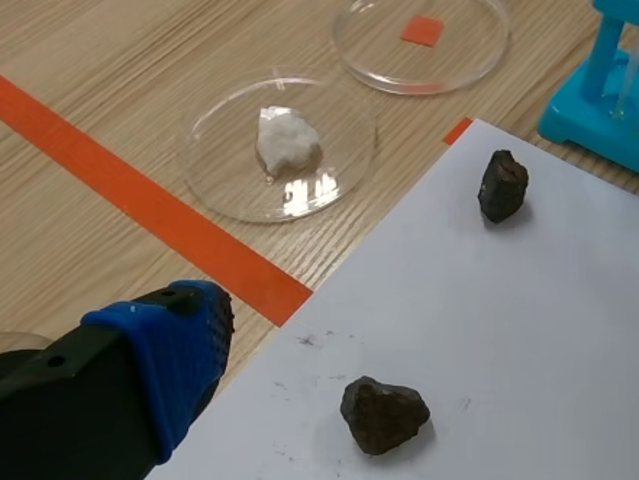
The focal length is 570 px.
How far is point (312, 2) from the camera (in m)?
0.320
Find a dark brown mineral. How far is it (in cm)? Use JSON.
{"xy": [384, 414], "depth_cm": 18.2}
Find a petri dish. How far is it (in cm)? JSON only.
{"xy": [368, 28], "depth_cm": 30.6}
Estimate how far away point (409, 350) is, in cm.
21.2
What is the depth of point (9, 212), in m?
0.256
